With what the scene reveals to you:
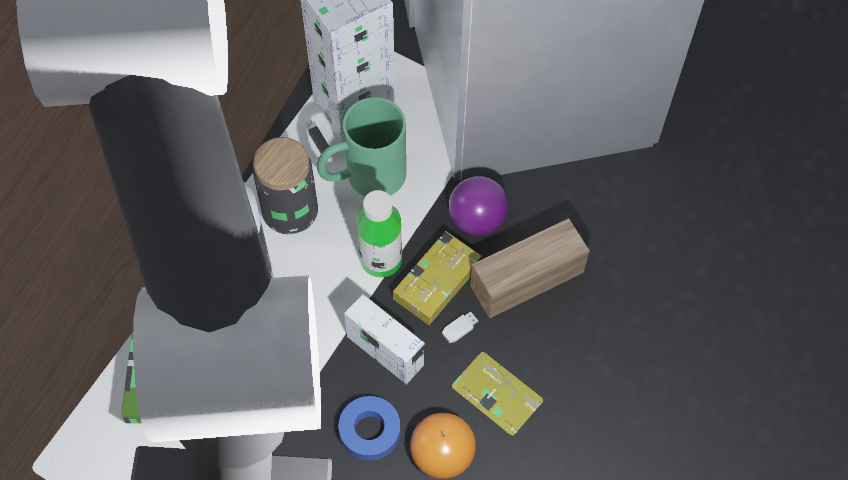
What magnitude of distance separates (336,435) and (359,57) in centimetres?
40.5

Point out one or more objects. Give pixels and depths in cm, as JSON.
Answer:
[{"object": "block", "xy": [529, 268], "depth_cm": 140.0}]

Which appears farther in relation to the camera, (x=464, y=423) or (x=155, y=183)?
(x=464, y=423)

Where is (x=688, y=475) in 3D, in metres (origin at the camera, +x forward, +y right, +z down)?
(1.357, 0.276, 0.246)

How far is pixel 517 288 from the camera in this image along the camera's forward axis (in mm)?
1399

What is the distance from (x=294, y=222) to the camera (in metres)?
1.45

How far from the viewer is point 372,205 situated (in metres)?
1.34

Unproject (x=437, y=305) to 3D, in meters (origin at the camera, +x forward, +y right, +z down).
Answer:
(1.416, 0.015, 0.071)

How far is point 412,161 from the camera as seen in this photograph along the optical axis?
152.1 centimetres

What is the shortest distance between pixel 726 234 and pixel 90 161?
1299 mm

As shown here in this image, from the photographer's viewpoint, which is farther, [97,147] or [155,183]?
[97,147]

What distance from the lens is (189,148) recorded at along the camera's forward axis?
0.71 m

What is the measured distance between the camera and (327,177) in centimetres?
146.3

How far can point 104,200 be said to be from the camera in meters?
2.32

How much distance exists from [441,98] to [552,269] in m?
0.24

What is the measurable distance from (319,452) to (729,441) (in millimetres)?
433

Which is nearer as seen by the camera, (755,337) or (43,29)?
(43,29)

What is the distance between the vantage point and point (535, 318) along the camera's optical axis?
4.709 feet
